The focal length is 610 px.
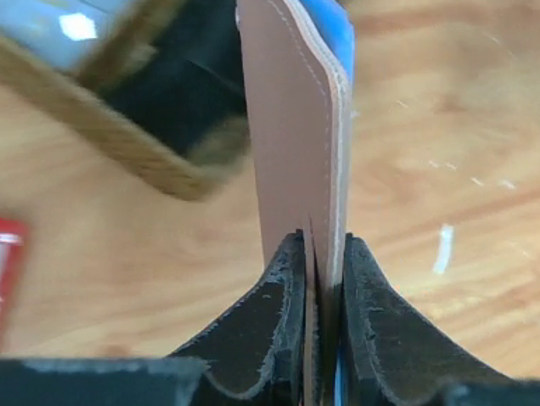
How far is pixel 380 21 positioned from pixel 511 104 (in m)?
0.114

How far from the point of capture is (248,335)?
0.288ft

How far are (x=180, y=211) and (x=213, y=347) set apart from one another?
265 millimetres

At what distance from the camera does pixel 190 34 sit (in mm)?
354

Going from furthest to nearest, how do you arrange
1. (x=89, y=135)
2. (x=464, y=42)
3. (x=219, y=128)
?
1. (x=464, y=42)
2. (x=219, y=128)
3. (x=89, y=135)

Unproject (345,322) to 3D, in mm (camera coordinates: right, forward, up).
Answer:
(13, 104, -20)

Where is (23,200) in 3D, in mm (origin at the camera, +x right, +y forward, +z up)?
(-125, 324, 2)

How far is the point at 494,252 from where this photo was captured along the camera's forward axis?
39.8cm

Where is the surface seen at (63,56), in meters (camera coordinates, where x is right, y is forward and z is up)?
(-0.106, 0.322, 0.076)

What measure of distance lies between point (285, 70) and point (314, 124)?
0.058 ft

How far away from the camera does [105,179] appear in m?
0.337

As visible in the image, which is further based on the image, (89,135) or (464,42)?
(464,42)

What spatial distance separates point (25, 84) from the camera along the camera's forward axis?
0.304 metres

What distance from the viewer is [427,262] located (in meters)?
0.383

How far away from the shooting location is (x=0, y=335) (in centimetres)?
31.1

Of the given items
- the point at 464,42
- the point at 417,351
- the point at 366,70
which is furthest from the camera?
the point at 464,42

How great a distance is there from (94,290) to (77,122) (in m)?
0.086

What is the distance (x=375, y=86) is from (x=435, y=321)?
0.156 meters

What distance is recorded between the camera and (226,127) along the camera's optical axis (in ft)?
1.151

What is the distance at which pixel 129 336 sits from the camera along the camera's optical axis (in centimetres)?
32.8

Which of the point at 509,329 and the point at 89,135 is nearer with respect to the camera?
the point at 89,135

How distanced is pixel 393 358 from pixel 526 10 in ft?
1.435
